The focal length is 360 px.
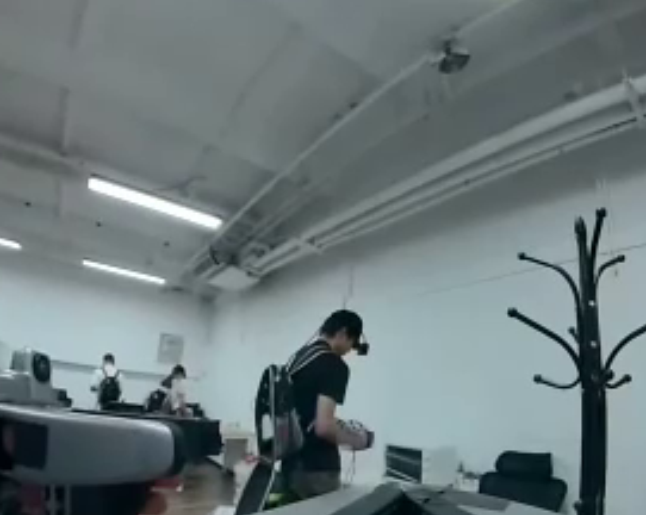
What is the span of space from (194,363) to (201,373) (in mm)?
212

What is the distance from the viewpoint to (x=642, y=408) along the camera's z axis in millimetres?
1229

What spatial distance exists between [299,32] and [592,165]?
225.3cm

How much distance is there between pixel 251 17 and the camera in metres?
2.442

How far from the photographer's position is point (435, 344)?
8.147 feet

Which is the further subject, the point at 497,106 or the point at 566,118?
the point at 497,106

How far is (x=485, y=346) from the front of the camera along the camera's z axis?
2.137m

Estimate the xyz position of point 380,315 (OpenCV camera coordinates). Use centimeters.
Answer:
(49.1, 50.8, 307.2)

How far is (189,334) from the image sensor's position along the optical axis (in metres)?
6.324

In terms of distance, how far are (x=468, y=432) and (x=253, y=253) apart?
3.224m

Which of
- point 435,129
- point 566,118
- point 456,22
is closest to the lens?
point 566,118

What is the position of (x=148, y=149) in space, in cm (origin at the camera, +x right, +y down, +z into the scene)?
(-186.2, -115.8, 377.4)

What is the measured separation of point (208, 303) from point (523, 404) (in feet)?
19.229

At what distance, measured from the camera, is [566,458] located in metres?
1.463

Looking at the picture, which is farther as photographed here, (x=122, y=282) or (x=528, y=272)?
(x=122, y=282)

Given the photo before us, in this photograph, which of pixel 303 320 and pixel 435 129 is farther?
pixel 303 320

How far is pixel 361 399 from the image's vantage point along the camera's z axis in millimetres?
2951

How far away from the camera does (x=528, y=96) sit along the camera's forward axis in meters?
2.162

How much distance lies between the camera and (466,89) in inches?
86.23

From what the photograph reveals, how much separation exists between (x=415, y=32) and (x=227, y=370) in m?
5.177

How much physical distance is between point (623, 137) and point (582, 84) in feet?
1.404

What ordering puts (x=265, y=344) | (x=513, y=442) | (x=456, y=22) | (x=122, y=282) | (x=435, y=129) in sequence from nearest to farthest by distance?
1. (x=513, y=442)
2. (x=456, y=22)
3. (x=435, y=129)
4. (x=265, y=344)
5. (x=122, y=282)

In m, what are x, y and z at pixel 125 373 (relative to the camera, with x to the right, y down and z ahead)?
(-3.340, 1.808, 5.633)
